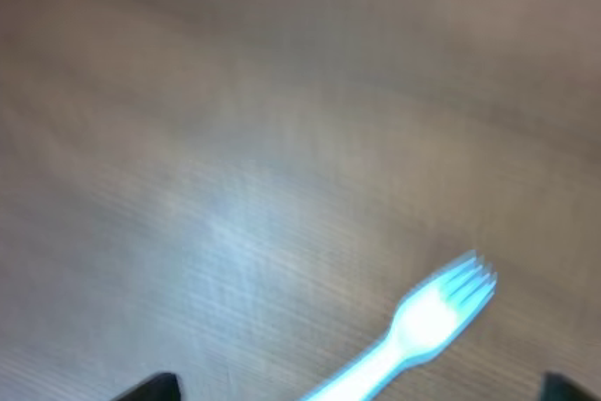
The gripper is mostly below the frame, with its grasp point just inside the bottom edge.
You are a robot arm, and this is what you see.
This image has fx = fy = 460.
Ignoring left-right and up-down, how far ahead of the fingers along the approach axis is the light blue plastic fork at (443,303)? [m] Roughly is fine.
0.12
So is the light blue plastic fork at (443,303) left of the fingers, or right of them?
right
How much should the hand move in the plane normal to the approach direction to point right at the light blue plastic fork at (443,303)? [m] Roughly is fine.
0.04 to the right, then 0.06 down
